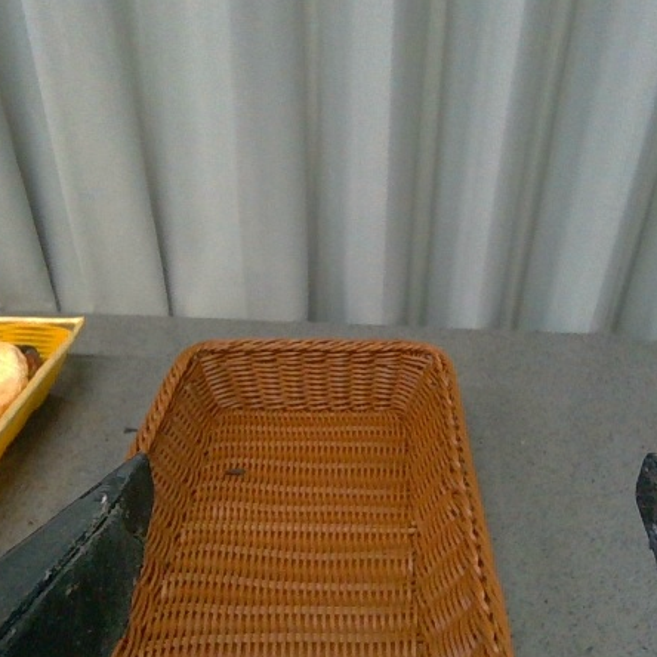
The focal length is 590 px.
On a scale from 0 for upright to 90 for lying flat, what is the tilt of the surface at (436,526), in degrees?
28

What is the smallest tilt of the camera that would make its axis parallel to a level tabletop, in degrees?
29

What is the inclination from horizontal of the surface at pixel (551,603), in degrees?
0

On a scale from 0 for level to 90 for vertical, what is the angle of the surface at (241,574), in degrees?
1

